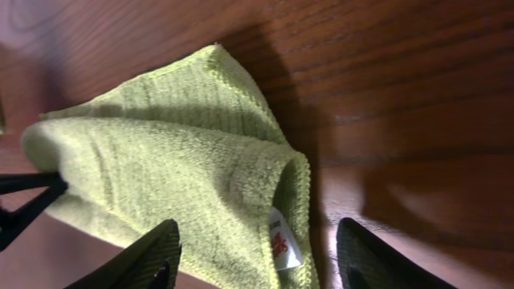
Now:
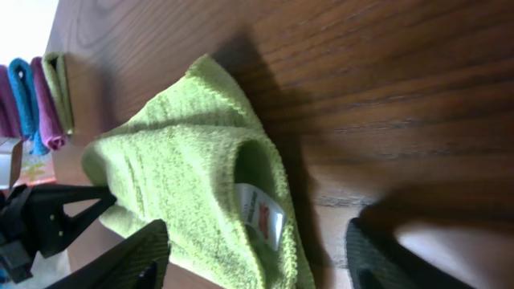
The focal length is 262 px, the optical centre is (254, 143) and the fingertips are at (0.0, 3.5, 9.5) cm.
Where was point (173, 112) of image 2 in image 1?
[158, 98]
